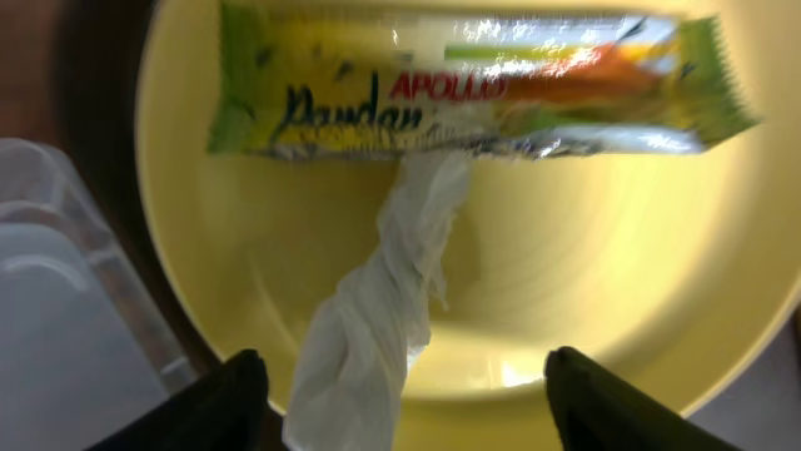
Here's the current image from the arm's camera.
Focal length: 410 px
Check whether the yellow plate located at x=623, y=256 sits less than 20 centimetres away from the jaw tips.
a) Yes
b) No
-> a) Yes
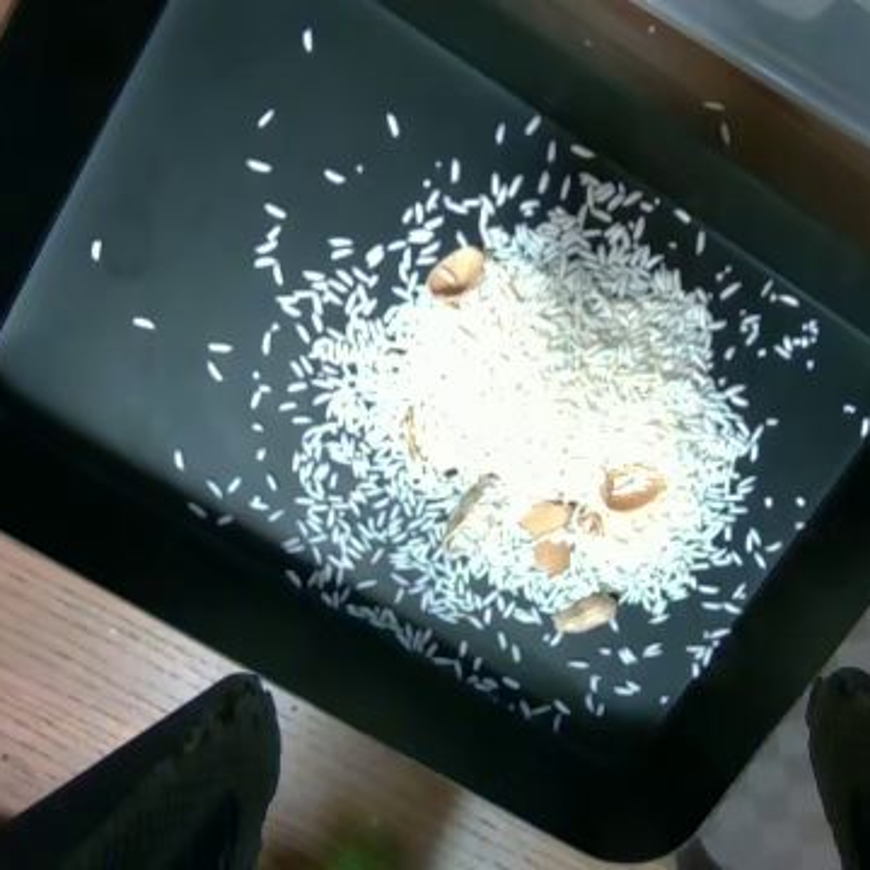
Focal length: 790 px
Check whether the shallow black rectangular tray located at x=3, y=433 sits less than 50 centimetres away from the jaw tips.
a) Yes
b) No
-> a) Yes
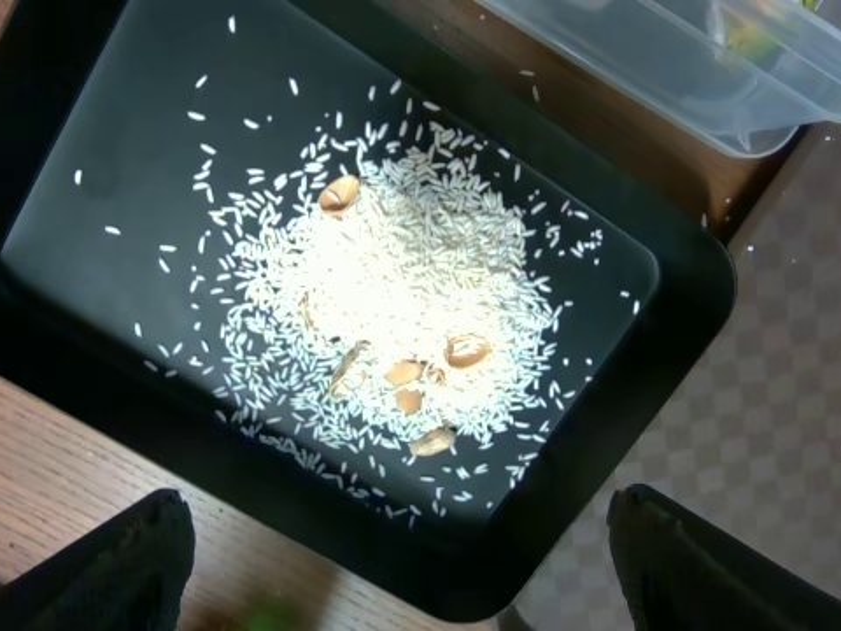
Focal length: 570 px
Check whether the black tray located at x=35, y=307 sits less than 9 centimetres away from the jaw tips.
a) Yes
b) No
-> b) No
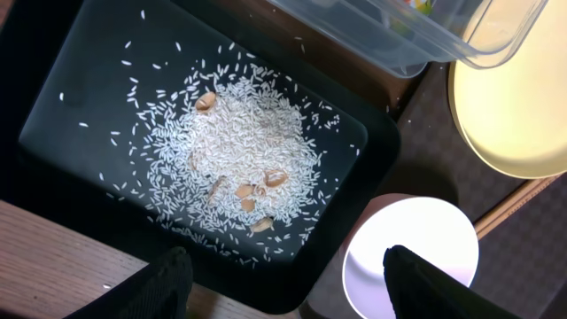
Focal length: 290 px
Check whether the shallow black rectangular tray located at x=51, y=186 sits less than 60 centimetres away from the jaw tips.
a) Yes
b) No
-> a) Yes
